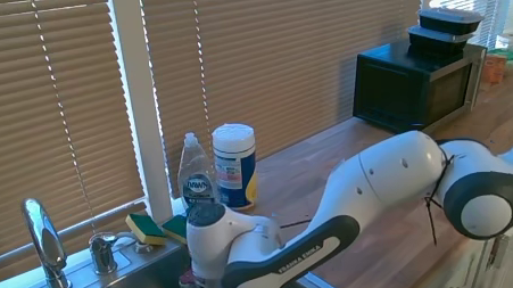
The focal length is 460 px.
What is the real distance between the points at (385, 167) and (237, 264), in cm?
29.1
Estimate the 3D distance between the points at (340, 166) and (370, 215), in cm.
9.5
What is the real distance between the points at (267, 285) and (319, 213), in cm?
14.7
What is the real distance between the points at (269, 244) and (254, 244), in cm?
2.8
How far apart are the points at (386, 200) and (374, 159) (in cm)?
6.7
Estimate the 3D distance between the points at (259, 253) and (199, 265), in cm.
14.4
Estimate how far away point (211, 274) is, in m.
0.868
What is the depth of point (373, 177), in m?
0.713
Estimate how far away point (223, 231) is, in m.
0.823
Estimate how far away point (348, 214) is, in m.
0.724
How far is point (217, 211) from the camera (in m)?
0.828
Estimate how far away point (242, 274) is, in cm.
75.7
